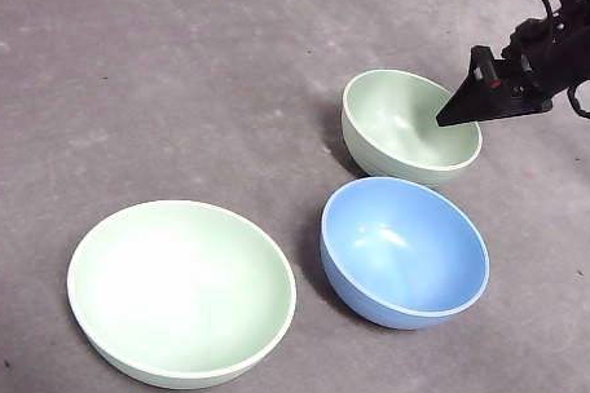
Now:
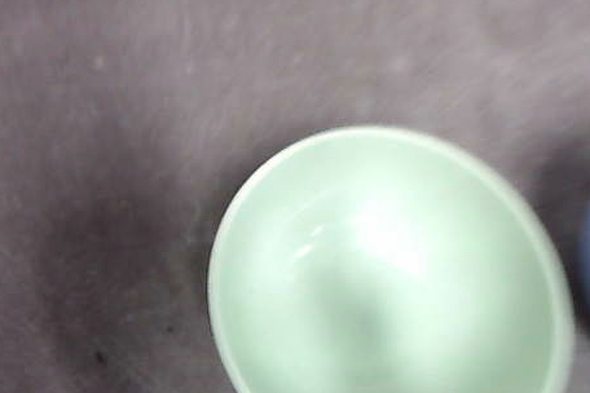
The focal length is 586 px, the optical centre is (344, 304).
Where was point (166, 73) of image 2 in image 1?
[39, 200]
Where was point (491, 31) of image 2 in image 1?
[257, 156]
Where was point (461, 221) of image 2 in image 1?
[237, 251]
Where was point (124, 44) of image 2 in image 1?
[9, 188]
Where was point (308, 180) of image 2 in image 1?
[133, 236]
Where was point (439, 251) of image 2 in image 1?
[229, 272]
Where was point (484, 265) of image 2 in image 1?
[256, 273]
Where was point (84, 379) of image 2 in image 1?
out of view
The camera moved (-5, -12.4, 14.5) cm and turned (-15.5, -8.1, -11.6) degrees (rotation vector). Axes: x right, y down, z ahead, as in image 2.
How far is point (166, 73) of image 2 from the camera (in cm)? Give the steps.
Same point in image 1: (39, 200)
Lens distortion: small
Corrected for the turn = (39, 200) rotated by (15.5, 8.1, 11.6) degrees = (157, -19)
Parallax in y = -19 − 73 = -92 px
Pixels from centre = -19 − 304 = -323 px
Depth = (focal length × move down − pixels from centre × move ahead) ÷ parallax = (586 × (-12.4) − (-323) × 14.5) ÷ (-92) = (-7266.4 − (-4683.5)) ÷ (-92) = -2582.9 ÷ (-92) = 28.1 cm
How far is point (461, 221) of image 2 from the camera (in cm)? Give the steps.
Same point in image 1: (237, 251)
Lens distortion: small
Corrected for the turn = (237, 251) rotated by (15.5, 8.1, 11.6) degrees = (347, 72)
Parallax in y = 72 − 221 = -149 px
Pixels from centre = 72 − 304 = -232 px
Depth = (focal length × move down − pixels from centre × move ahead) ÷ parallax = (586 × (-12.4) − (-232) × 14.5) ÷ (-149) = (-7266.4 − (-3364)) ÷ (-149) = -3902.4 ÷ (-149) = 26.2 cm
